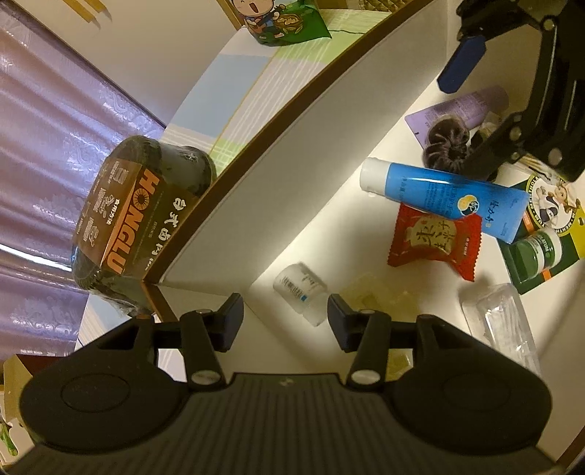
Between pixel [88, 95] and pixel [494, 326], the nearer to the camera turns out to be pixel [494, 326].
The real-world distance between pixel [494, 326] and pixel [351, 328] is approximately 9.8 centimetres.
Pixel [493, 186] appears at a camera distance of 15.9 centimetres.
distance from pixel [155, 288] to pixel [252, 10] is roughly 34.1 centimetres
